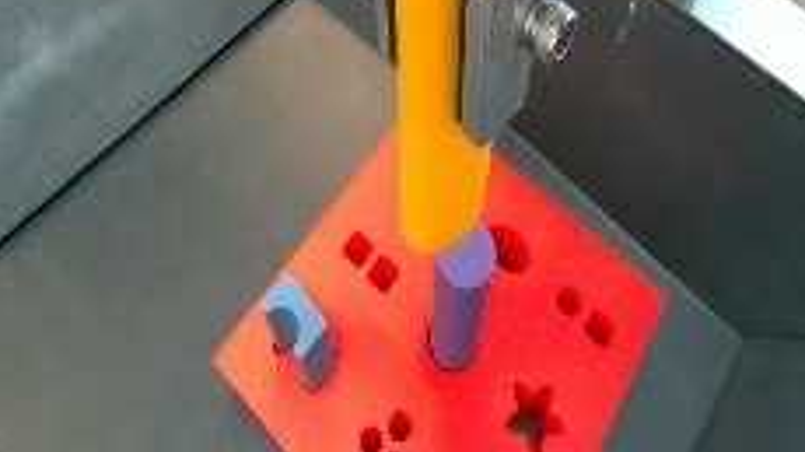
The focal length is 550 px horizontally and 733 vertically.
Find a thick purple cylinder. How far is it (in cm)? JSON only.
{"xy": [467, 271], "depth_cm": 29.4}
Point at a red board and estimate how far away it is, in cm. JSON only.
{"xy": [400, 446], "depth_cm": 35.1}
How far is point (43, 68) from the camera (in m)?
0.471
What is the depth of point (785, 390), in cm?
38.5
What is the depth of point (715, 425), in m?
0.403
